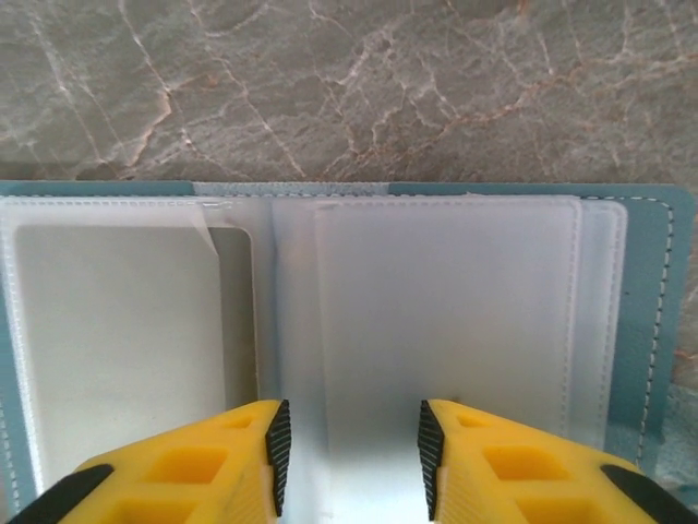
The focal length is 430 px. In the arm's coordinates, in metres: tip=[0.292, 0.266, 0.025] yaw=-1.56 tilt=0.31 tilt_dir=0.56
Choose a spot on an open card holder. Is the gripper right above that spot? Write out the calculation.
Open card holder: pixel (654, 317)
Where the gripper would land: (355, 417)
Error right in the picture ≈ 0.061 m
Error up in the picture ≈ 0.022 m
Picture right, in the arm's axes = (cos(yaw), sin(yaw)) = (cos(-1.56), sin(-1.56)) = (0.011, -1.000)
Picture up, in the arm's axes = (-sin(yaw), cos(yaw)) = (1.000, 0.011)
Move = error right · picture right + error up · picture up = 0.061 · (0.011, -1.000) + 0.022 · (1.000, 0.011) = (0.023, -0.061) m
New position = tip + move = (0.292, 0.266) + (0.023, -0.061) = (0.315, 0.205) m
Length of the move = √(0.023² + (-0.061)²) = 0.065 m
Lined up (within 0.02 m)? 0.065 ≥ 0.02, so no
